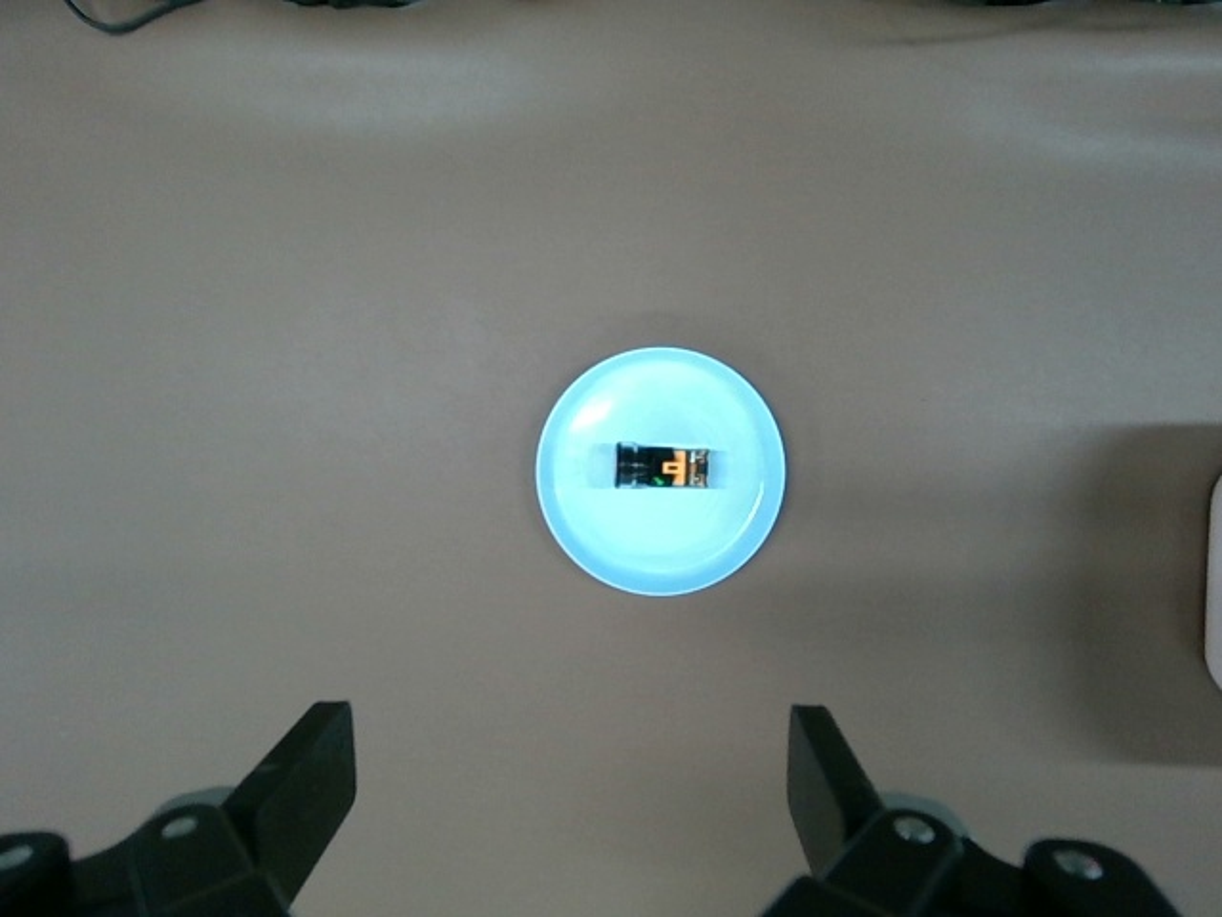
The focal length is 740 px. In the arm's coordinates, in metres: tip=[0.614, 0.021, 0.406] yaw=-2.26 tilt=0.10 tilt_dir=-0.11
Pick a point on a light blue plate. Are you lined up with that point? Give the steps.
Light blue plate: pixel (652, 539)
Going straight down, the gripper lands at: (634, 545)
Gap right in the image ≈ 0.014 m
Gap up in the image ≈ 0.004 m
Image right, in the arm's axes = (cos(yaw), sin(yaw)) = (cos(-2.26), sin(-2.26)) = (-0.636, -0.772)
Image up, in the arm's axes = (-sin(yaw), cos(yaw)) = (0.772, -0.636)
Move = gap right · image right + gap up · image up = 0.014 · (-0.636, -0.772) + 0.004 · (0.772, -0.636) = (-0.006, -0.013) m
Goal = tip + move = (0.614, 0.021) + (-0.006, -0.013) = (0.608, 0.008) m
Length of the move = √((-0.006)² + (-0.013)²) = 0.014 m
Lined up (within 0.02 m)? 0.014 < 0.02, so yes
